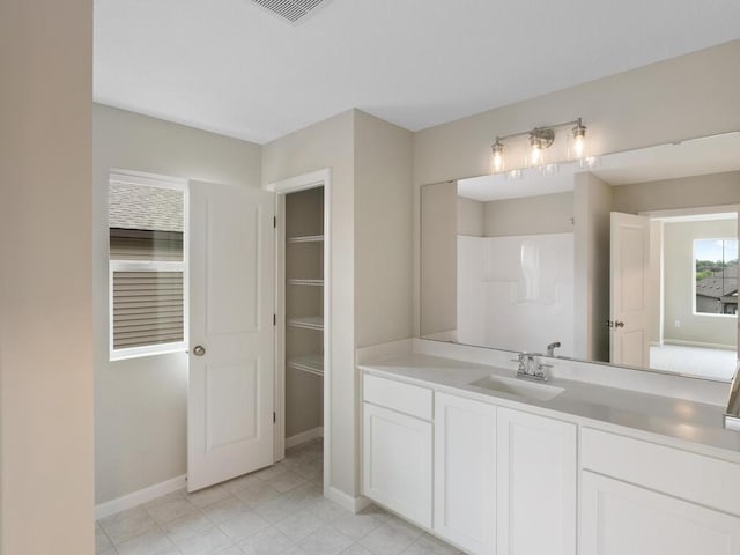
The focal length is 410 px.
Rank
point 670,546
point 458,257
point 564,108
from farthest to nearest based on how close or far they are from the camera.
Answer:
point 458,257, point 564,108, point 670,546

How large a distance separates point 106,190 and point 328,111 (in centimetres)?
146

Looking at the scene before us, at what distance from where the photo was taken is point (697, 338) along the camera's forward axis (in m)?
1.93

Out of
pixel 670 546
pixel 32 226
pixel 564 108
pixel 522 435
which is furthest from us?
pixel 564 108

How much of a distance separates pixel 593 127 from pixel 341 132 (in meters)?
1.43

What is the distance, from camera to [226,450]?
2.87m

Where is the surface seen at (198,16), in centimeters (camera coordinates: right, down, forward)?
(-68, -103, 164)

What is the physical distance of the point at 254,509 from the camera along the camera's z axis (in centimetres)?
257

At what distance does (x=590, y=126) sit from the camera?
216 centimetres

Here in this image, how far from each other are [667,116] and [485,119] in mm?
954

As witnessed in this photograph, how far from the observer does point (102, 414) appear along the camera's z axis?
2539 mm

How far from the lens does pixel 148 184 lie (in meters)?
2.76

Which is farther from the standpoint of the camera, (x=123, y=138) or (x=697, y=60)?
(x=123, y=138)

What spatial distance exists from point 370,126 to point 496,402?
1.81m

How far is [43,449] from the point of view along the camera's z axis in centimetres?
88

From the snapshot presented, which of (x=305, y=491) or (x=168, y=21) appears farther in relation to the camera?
(x=305, y=491)

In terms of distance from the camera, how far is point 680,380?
1911 mm

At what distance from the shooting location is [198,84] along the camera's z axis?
224 centimetres

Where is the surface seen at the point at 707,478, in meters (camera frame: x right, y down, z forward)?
(1.15, 0.68, 1.41)

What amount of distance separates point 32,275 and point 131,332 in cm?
205

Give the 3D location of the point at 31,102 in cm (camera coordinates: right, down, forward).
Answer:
(-71, -37, 87)

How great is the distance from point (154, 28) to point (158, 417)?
7.57 ft

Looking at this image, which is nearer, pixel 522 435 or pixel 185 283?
pixel 522 435
